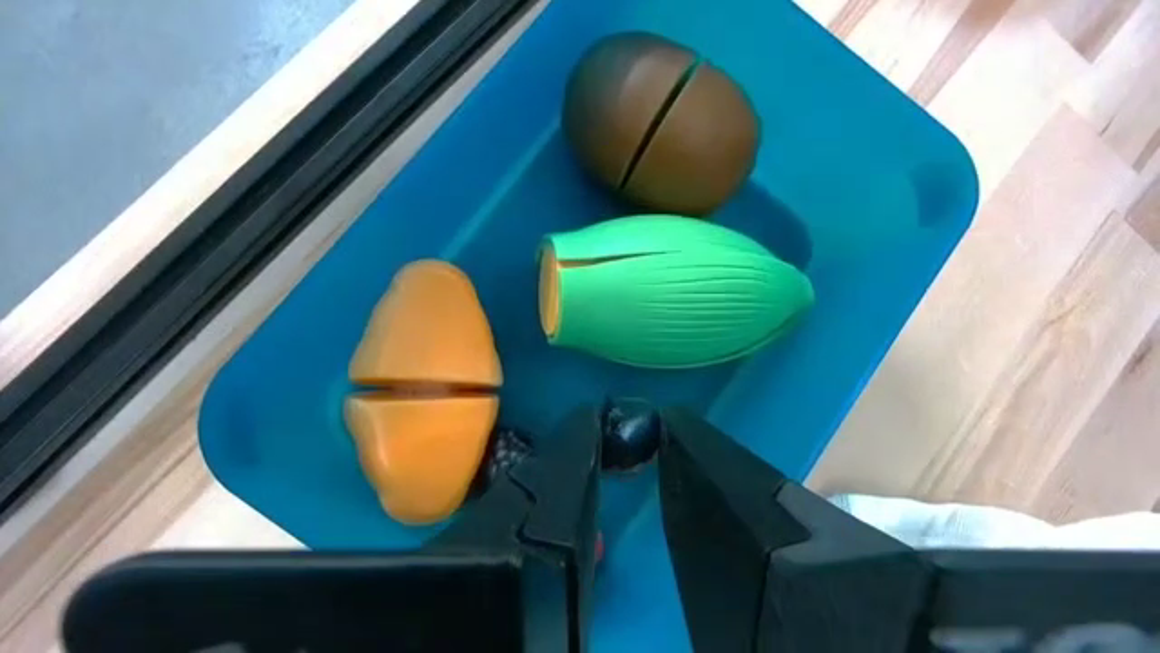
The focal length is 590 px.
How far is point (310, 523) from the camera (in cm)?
13.5
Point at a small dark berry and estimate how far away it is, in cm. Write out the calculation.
Location: (628, 432)
Opposite edges: (631, 401), (631, 468)
Size in the image = 468 - 401 = 67 px
Real size ≈ 1.2 cm
Depth = focal length * real size / size in the image = 590 * 1.2 / 67 = 10.6 cm
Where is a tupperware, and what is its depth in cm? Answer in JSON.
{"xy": [870, 200], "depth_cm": 19.4}
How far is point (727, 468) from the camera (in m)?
0.078
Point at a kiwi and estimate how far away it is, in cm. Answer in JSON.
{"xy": [660, 124], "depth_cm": 17.4}
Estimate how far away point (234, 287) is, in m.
0.191
